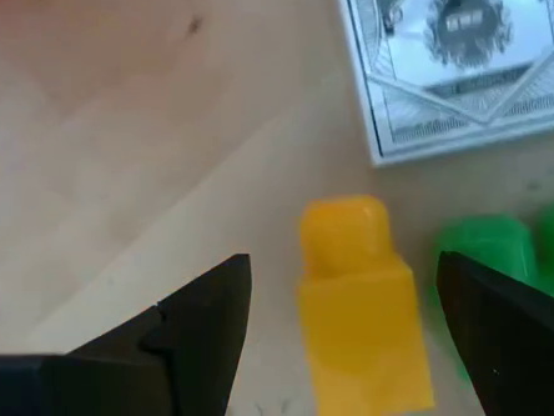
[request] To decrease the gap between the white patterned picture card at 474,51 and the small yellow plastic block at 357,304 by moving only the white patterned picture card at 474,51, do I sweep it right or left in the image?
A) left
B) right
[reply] A
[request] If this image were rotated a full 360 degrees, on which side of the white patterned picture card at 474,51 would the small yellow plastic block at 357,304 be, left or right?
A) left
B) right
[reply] A
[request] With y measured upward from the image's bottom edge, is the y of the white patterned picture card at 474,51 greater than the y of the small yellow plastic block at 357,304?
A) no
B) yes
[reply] B
